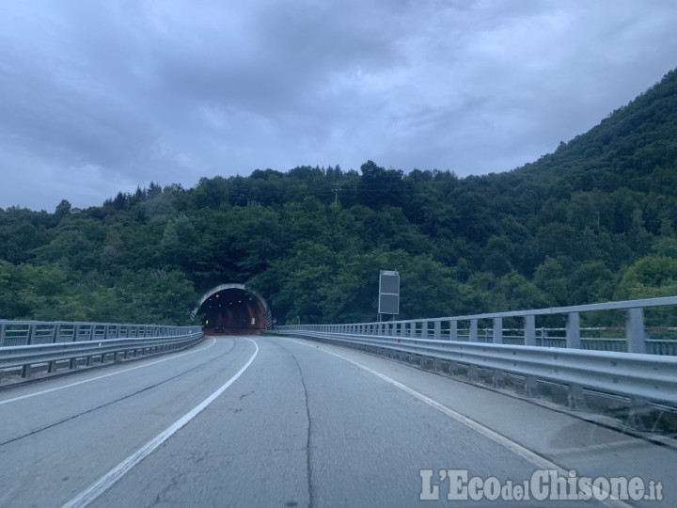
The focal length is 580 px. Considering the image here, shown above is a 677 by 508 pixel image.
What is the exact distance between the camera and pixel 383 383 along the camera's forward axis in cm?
1254

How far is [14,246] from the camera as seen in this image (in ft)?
258

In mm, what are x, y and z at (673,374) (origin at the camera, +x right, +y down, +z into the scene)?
(3305, 1191, 5695)

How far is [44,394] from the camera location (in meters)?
11.3

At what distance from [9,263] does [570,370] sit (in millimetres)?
42467

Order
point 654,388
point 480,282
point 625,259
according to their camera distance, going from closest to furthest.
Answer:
point 654,388, point 625,259, point 480,282

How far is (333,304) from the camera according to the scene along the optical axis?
64.3 meters

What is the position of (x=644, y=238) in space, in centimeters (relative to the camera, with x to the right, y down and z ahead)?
(2735, -139, 5162)

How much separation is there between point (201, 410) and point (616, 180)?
2264 inches

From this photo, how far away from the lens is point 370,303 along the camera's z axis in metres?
60.2

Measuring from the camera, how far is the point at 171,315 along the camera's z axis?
217 ft

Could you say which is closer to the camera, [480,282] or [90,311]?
[90,311]

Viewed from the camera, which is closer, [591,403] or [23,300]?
[591,403]

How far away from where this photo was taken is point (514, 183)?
77875mm

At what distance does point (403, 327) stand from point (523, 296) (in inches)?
1284

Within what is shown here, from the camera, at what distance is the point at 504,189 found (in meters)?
78.3

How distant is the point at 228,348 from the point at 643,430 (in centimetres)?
2700

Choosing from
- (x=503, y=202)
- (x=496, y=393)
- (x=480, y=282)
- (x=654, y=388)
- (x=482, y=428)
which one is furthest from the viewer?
(x=503, y=202)

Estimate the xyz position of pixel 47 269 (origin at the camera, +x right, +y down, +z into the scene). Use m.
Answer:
(-21.10, 1.12, 41.88)

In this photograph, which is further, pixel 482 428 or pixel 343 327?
pixel 343 327

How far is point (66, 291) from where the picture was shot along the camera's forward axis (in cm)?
4162

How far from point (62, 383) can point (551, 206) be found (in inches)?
2346

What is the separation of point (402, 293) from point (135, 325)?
32.2m
